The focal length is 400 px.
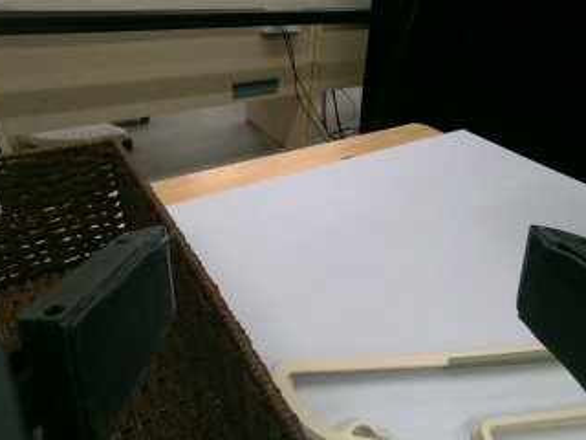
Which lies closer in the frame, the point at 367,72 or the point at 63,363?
the point at 63,363

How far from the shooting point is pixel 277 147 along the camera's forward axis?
6.496 feet

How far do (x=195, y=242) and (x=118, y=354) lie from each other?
0.350 meters

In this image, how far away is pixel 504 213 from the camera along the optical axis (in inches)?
19.62

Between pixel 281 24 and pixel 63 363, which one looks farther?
pixel 281 24

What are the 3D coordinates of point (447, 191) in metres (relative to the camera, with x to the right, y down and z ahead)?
(0.212, -0.039, 0.537)

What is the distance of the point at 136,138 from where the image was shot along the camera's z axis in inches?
77.43

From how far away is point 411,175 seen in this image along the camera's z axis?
0.571 meters

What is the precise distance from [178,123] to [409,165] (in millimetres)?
1808

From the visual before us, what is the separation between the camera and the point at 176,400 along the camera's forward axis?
10.52 inches

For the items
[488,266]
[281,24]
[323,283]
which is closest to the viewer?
[323,283]

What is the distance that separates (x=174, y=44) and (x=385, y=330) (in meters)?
1.331

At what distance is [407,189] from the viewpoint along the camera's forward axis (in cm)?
53.3

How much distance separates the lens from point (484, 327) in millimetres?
343

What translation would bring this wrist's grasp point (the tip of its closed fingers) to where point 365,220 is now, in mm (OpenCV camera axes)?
(72, -5, 355)

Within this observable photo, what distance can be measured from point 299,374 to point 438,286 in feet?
0.557

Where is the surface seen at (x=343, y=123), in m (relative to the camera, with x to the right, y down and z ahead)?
(0.260, -0.494, 2.028)

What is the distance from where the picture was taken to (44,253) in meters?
0.348

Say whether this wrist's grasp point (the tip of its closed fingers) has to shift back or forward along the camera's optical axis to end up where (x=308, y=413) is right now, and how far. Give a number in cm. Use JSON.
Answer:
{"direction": "forward", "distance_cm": 15.2}

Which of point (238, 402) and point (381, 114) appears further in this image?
point (381, 114)

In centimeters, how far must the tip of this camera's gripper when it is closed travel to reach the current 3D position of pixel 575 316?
5.7

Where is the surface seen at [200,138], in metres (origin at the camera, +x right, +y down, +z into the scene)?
(-0.466, -0.413, 2.016)

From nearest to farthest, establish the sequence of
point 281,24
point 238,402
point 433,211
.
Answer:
point 238,402 → point 433,211 → point 281,24

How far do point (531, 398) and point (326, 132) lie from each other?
176.1 cm

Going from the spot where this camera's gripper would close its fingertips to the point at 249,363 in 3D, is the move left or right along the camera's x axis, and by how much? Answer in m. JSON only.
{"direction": "left", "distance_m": 0.031}

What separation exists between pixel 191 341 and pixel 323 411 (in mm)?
102

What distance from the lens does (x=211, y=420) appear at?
0.256 metres
